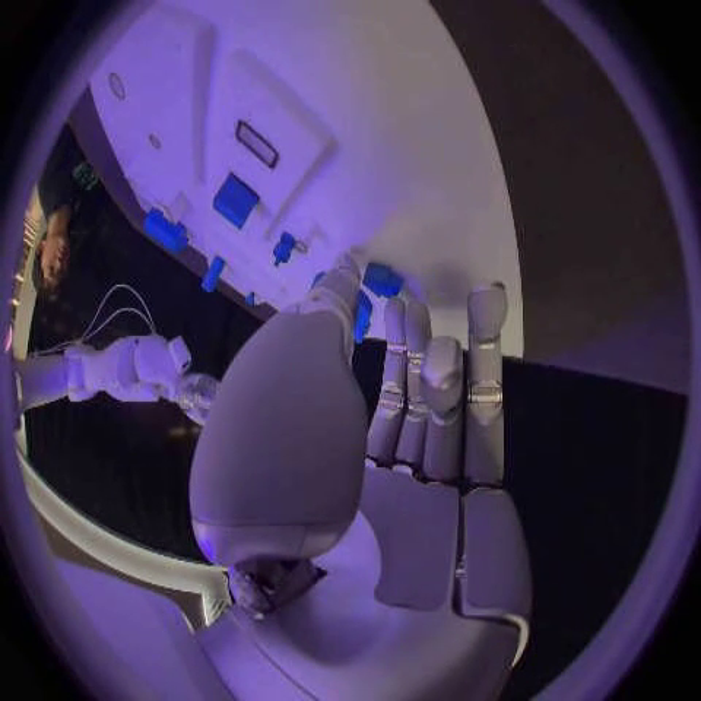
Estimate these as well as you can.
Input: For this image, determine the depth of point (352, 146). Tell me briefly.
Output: Roughly 6.5 centimeters.
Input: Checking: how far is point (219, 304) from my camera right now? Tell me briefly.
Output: Maybe 54.3 centimeters.
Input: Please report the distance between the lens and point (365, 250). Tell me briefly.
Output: 11.9 centimeters, roughly.
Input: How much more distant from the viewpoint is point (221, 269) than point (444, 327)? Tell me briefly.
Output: 5.1 centimeters farther.
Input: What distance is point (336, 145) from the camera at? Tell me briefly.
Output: About 6.7 centimeters.
